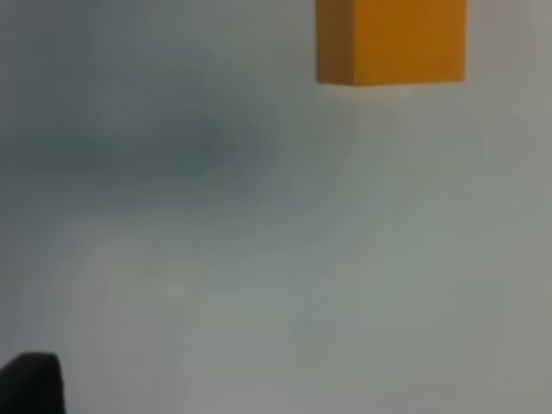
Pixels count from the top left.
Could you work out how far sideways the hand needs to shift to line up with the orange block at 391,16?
Right 2.9 centimeters
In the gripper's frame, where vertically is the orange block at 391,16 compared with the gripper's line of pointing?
Up 2.2 centimeters
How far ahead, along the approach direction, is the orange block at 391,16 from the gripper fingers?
About 16.9 centimeters
